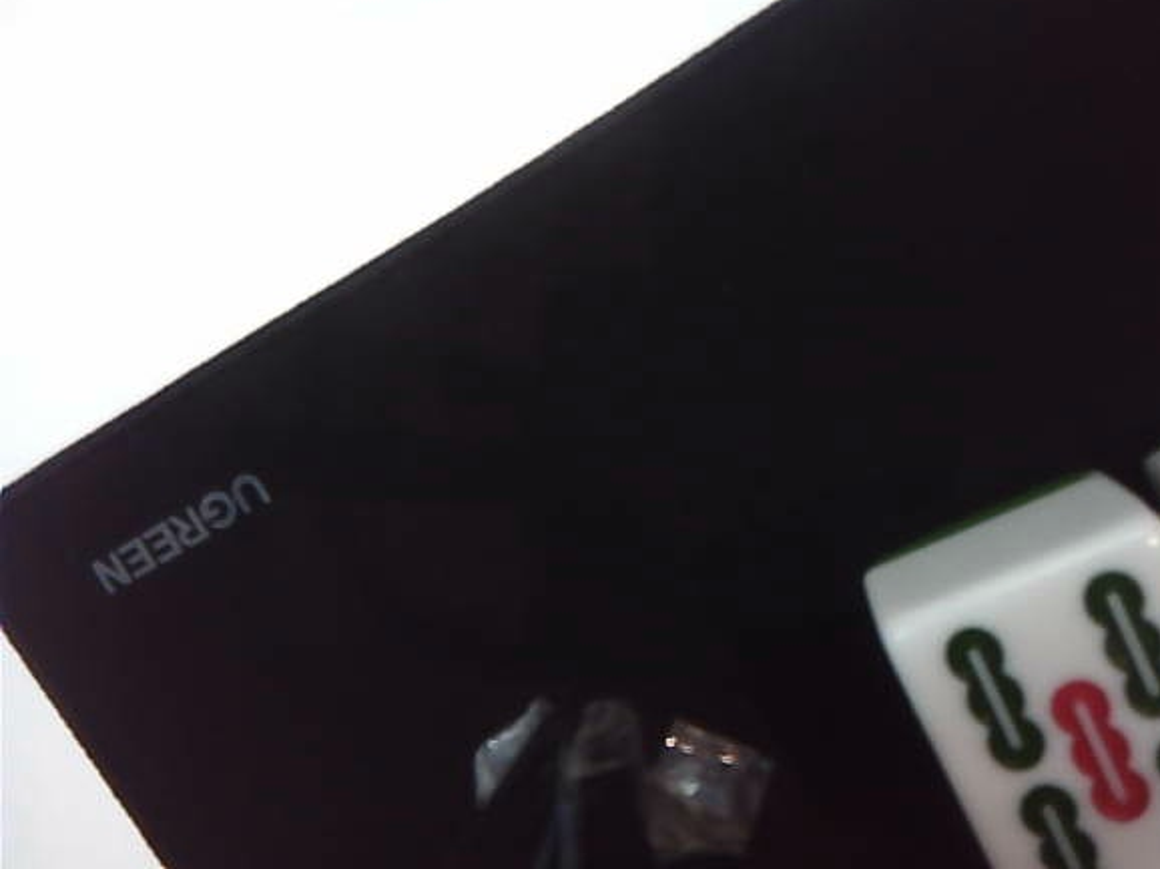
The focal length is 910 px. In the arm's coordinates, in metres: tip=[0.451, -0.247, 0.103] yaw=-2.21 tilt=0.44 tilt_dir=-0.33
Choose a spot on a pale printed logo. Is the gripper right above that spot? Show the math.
Pale printed logo: pixel (177, 530)
Where the gripper would land: (649, 593)
Offset right in the image ≈ -0.082 m
Offset up in the image ≈ 0.006 m
Image right, in the arm's axes = (cos(yaw), sin(yaw)) = (cos(-2.21), sin(-2.21)) = (-0.597, -0.803)
Image up, in the arm's axes = (-sin(yaw), cos(yaw)) = (0.803, -0.597)
Move = offset right · image right + offset up · image up = -0.082 · (-0.597, -0.803) + 0.006 · (0.803, -0.597) = (0.054, 0.062) m
Target = tip + move = (0.451, -0.247) + (0.054, 0.062) = (0.505, -0.185) m
Distance to move = √(0.054² + 0.062²) = 0.082 m
Lined up (within 0.02 m)? 0.082 ≥ 0.02, so no
